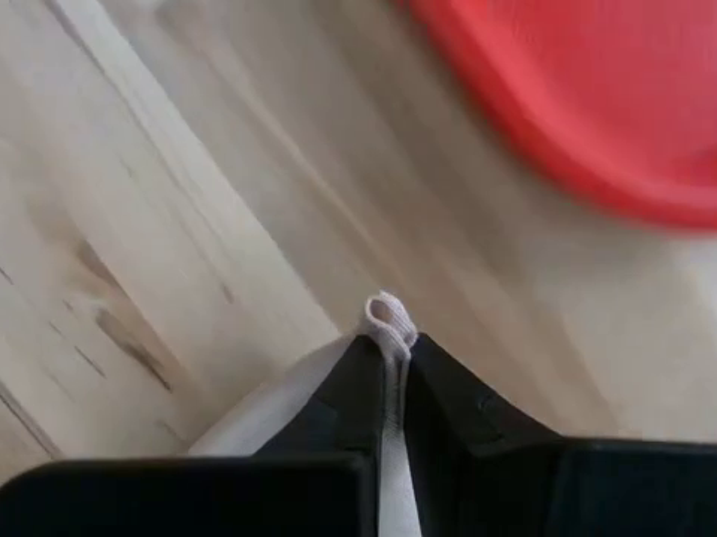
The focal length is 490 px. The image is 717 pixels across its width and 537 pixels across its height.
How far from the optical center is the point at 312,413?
0.067 m

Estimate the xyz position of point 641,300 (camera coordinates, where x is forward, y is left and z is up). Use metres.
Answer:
(0.137, -0.079, -0.009)

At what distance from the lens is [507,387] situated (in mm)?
140

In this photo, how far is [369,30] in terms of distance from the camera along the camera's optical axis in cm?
13.3

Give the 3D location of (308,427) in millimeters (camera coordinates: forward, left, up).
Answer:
(63, 7, -21)

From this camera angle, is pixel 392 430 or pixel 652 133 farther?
pixel 652 133

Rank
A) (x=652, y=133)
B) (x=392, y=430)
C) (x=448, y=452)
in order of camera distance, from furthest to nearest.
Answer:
(x=652, y=133), (x=392, y=430), (x=448, y=452)

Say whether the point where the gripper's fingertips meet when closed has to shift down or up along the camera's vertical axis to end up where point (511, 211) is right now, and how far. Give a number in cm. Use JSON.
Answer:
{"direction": "up", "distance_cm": 3.5}

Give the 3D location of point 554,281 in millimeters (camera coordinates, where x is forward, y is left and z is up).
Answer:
(137, -55, -4)

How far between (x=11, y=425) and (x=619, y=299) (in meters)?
0.183

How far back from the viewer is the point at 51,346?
140 mm

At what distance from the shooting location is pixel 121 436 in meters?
0.142

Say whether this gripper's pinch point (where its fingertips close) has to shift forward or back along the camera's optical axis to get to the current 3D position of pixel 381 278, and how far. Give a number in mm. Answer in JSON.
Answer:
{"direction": "forward", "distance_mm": 28}

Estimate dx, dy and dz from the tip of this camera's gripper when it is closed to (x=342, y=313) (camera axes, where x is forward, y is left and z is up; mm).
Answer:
(29, 11, 6)

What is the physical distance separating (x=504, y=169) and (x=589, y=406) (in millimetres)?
72

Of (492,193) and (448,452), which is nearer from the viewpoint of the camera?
(448,452)

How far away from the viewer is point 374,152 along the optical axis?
135mm

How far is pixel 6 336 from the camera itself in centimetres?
14.0

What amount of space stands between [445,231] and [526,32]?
5.7 centimetres

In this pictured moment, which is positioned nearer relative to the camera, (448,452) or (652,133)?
(448,452)

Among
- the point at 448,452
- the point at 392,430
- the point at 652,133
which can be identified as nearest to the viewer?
the point at 448,452

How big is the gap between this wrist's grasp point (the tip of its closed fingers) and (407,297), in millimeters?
31

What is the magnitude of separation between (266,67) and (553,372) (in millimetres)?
118

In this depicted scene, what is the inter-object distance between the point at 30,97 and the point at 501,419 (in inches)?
5.91

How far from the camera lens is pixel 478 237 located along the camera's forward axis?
137mm

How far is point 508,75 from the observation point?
11.4 cm

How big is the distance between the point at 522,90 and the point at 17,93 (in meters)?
0.138
